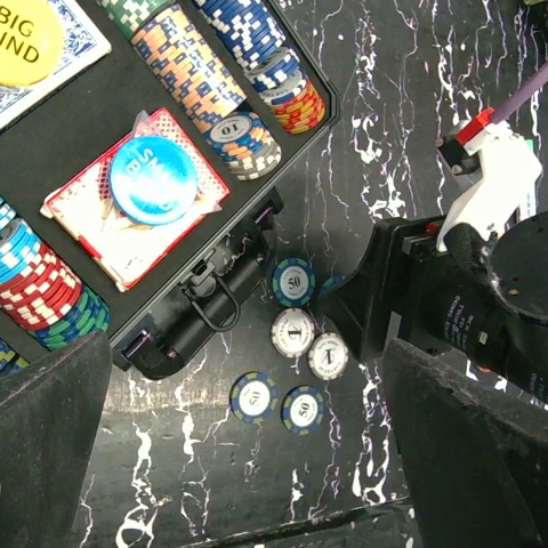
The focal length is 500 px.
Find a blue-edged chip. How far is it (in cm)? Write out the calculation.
Pixel: (254, 394)
Edge pixels: (235, 416), (271, 380)
Span in the image = √((271 − 235)² + (416 − 380)²) = 51 px
Real span ≈ 3.9 cm
Depth = focal length × real span ÷ span in the image = 500 × 3.9 ÷ 51 = 38.2 cm
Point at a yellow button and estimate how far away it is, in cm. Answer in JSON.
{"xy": [5, 33], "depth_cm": 23.9}
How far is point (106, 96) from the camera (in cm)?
28.3
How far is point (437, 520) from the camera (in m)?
0.103
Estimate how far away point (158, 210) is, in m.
0.273
